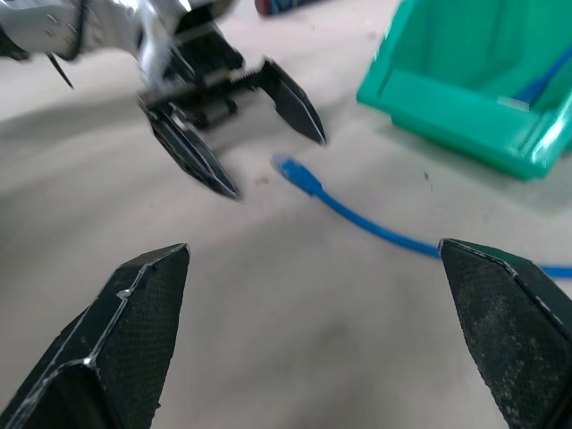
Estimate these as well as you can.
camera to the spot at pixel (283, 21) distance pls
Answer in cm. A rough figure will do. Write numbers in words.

Forty-five centimetres

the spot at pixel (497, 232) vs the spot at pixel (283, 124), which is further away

The spot at pixel (283, 124)

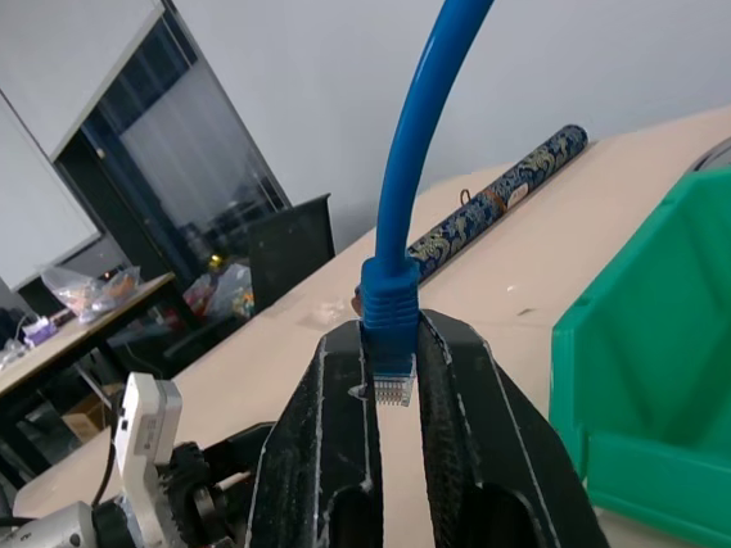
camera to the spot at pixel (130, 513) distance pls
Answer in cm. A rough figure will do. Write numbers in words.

Twenty-seven centimetres

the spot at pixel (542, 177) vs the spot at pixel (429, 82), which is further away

The spot at pixel (542, 177)

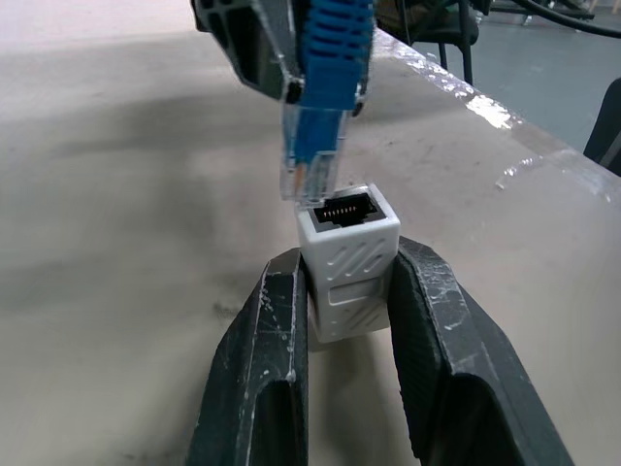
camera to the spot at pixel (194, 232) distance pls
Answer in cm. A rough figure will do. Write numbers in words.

Twelve centimetres

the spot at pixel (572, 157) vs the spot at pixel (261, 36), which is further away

The spot at pixel (572, 157)

